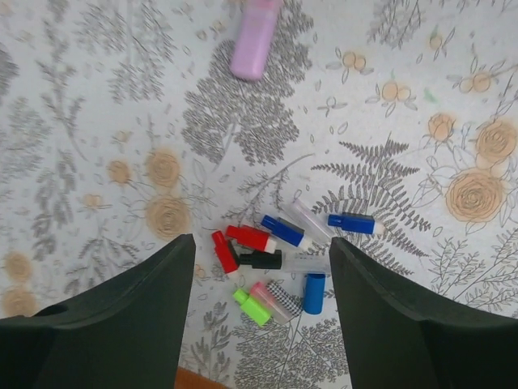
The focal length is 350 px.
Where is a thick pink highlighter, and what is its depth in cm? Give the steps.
Pixel: (258, 42)
Edge pixels: (239, 33), (270, 41)
Size in the image = √((270 - 239)² + (41 - 33)²) = 32 px
Actual size ≈ 2.2 cm
Depth = focal length · actual size / size in the image = 350 · 2.2 / 32 = 24.1 cm
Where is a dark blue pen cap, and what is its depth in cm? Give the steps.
Pixel: (313, 301)
Edge pixels: (312, 314), (316, 273)
Size in the image = √((316 - 312)² + (314 - 273)²) = 41 px
Actual size ≈ 3.3 cm
Depth = focal length · actual size / size in the image = 350 · 3.3 / 41 = 28.2 cm
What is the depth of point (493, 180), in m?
0.25
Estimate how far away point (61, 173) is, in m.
0.29
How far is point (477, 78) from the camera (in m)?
0.24
